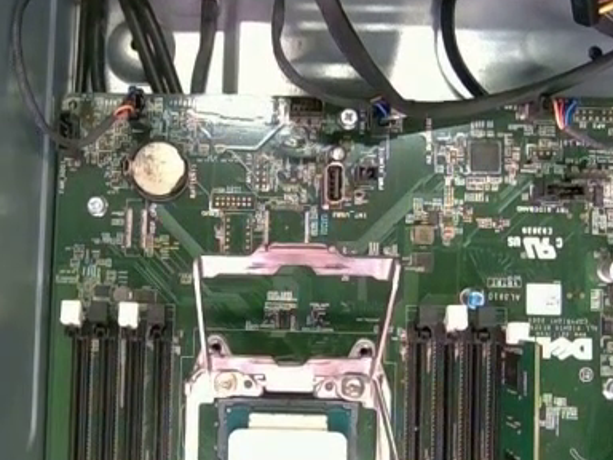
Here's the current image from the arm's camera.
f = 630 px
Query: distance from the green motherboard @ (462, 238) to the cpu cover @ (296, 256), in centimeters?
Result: 6.3 cm.
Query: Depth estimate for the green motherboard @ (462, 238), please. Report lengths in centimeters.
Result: 24.3 cm.
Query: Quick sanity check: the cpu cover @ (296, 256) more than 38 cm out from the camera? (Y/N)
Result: N.
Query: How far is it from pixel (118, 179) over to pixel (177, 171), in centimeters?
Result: 2.4 cm.
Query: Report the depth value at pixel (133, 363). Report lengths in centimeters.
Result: 22.7 cm.
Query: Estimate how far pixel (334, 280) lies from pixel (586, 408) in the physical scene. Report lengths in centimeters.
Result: 10.5 cm.
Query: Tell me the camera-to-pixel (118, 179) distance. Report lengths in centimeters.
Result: 23.8 cm.
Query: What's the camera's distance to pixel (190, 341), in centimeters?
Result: 23.2 cm.
